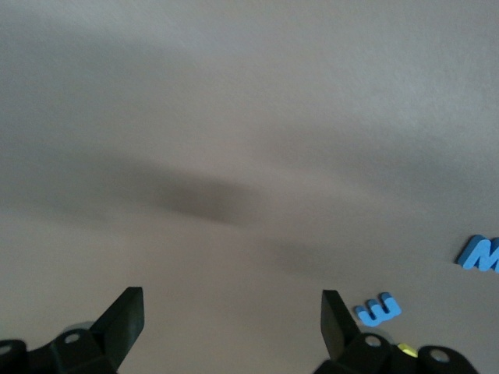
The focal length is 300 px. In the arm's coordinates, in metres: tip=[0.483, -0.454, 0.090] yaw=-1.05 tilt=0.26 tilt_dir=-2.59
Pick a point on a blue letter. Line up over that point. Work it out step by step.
Blue letter: at (480, 253)
Spot straight below the gripper: (238, 223)
Offset right in the image ≈ 0.212 m
Offset up in the image ≈ -0.032 m
Image right, in the arm's axes = (cos(yaw), sin(yaw)) = (cos(-1.05), sin(-1.05)) = (0.498, -0.867)
Image up, in the arm's axes = (-sin(yaw), cos(yaw)) = (0.867, 0.498)
Move = offset right * image right + offset up * image up = 0.212 * (0.498, -0.867) + (-0.032) * (0.867, 0.498) = (0.078, -0.200) m
New position = tip + move = (0.483, -0.454) + (0.078, -0.200) = (0.561, -0.654) m
Distance to move = sqrt(0.078^2 + (-0.200)^2) = 0.215 m
Lined up before the move (within 0.02 m)? 0.215 >= 0.02, so no
